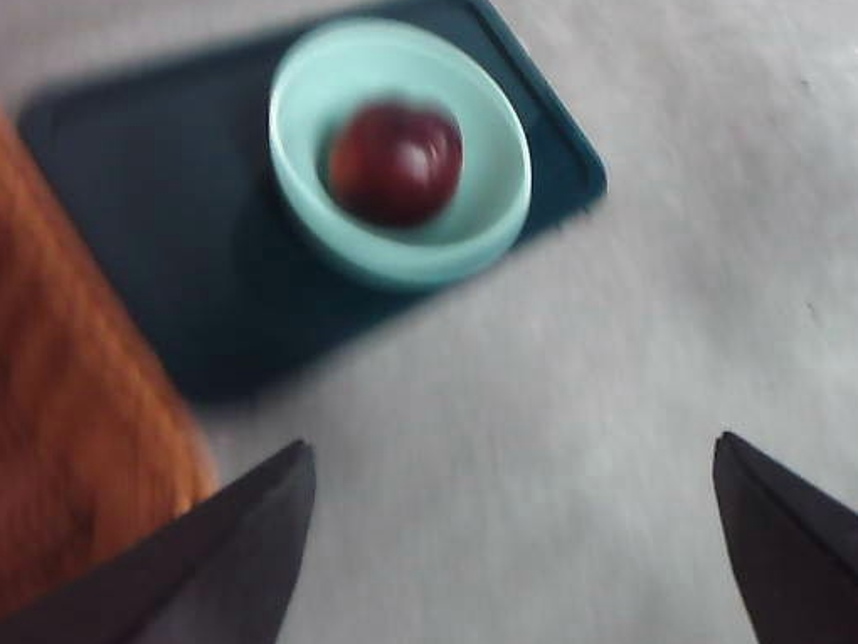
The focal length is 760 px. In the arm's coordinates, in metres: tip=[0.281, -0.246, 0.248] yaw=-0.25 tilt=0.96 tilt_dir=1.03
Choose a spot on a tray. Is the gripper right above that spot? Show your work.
Tray: at (152, 155)
Where the gripper would land: (305, 626)
Error right in the picture ≈ -0.099 m
Error up in the picture ≈ 0.193 m
Picture right, in the arm's axes = (cos(yaw), sin(yaw)) = (cos(-0.25), sin(-0.25)) = (0.969, -0.247)
Picture up, in the arm's axes = (-sin(yaw), cos(yaw)) = (0.247, 0.969)
Move = error right * picture right + error up * picture up = -0.099 * (0.969, -0.247) + 0.193 * (0.247, 0.969) = (-0.048, 0.211) m
New position = tip + move = (0.281, -0.246) + (-0.048, 0.211) = (0.233, -0.035) m
Length of the move = sqrt((-0.048)^2 + 0.211^2) = 0.216 m
Lined up (within 0.02 m)? 0.216 >= 0.02, so no
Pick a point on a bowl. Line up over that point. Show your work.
Bowl: at (349, 64)
Where the gripper would land: (305, 626)
Error right in the picture ≈ -0.021 m, after correcting for the viewing angle (in raw pixels, the point is right of the landing spot)
Error up in the picture ≈ 0.241 m
Picture right, in the arm's axes = (cos(yaw), sin(yaw)) = (cos(-0.25), sin(-0.25)) = (0.969, -0.247)
Picture up, in the arm's axes = (-sin(yaw), cos(yaw)) = (0.247, 0.969)
Move = error right * picture right + error up * picture up = -0.021 * (0.969, -0.247) + 0.241 * (0.247, 0.969) = (0.039, 0.239) m
New position = tip + move = (0.281, -0.246) + (0.039, 0.239) = (0.320, -0.007) m
Length of the move = sqrt(0.039^2 + 0.239^2) = 0.242 m
Already lined up (within 0.02 m)? 0.242 >= 0.02, so no
